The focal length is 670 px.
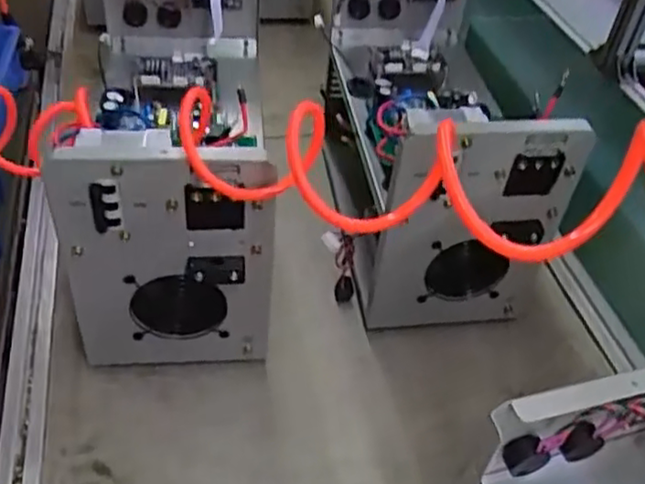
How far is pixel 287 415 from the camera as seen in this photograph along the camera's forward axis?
0.680 m

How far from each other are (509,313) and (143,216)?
0.426 meters

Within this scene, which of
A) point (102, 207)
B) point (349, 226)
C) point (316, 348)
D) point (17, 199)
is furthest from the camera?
point (17, 199)

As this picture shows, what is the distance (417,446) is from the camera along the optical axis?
26.55 inches

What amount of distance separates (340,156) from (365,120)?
0.211 meters

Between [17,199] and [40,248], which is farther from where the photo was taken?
[17,199]

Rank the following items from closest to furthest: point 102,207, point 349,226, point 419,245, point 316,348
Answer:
point 349,226 < point 102,207 < point 419,245 < point 316,348

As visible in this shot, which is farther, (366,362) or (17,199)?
(17,199)

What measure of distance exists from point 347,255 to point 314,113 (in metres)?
0.314

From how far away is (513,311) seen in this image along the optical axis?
29.90 inches

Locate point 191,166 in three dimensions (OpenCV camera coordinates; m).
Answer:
(-0.101, -0.058, 0.520)

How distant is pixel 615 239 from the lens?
0.802 m

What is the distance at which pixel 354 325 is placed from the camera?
76.7cm

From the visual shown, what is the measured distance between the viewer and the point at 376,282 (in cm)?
69.4

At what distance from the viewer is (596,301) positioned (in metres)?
0.823

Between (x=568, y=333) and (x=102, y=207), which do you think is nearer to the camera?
(x=102, y=207)

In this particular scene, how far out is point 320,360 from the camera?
725 mm

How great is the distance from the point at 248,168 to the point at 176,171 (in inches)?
2.20

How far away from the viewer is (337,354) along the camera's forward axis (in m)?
0.733

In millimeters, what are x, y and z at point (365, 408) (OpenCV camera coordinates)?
(44, 170, 693)

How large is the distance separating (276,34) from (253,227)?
77.7cm

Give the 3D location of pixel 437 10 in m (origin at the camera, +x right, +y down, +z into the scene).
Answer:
(0.138, -0.277, 0.797)

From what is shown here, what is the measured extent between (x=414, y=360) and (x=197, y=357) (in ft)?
0.760
